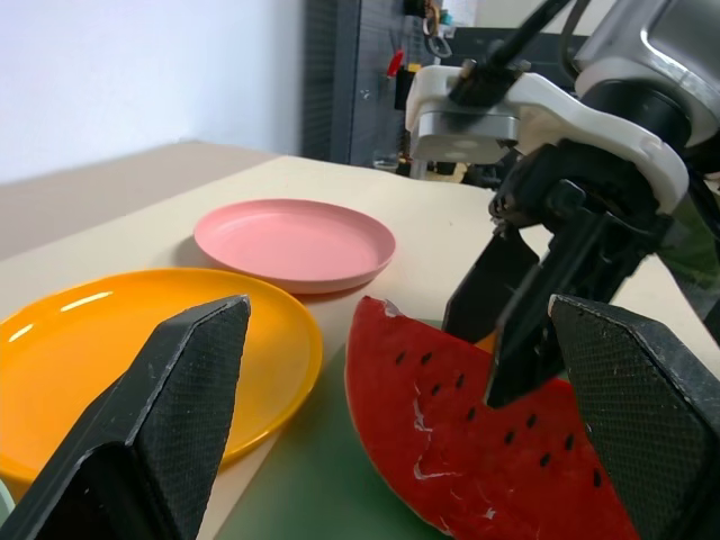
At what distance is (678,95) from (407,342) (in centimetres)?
14.8

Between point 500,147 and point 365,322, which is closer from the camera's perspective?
point 500,147

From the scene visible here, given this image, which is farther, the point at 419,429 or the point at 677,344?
the point at 419,429

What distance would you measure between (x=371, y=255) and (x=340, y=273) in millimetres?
51

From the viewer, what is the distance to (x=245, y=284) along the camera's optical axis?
1.136 ft

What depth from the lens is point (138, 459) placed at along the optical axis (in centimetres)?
5.7

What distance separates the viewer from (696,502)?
0.198 ft

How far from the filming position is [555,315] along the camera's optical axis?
4.00 inches

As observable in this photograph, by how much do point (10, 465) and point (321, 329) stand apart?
0.620 feet

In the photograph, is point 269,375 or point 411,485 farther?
point 269,375

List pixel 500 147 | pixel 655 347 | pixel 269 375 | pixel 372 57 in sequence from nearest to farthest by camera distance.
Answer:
pixel 655 347
pixel 500 147
pixel 269 375
pixel 372 57

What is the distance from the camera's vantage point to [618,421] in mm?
77

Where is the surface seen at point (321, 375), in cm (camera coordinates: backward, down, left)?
(-27.9, 6.5, 2.4)

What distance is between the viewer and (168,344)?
0.071 metres

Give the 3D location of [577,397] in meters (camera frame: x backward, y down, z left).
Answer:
(-0.092, 0.026, -0.046)

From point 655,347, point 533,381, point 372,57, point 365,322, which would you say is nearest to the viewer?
point 655,347

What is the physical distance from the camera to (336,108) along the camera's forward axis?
1.073 meters

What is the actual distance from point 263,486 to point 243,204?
0.360 m

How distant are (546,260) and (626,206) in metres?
0.042

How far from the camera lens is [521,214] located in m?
0.182

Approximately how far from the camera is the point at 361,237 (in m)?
0.476

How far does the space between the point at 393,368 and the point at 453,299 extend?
0.181 feet

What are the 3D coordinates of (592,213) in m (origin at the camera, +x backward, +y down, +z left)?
(-0.147, -0.020, -0.078)
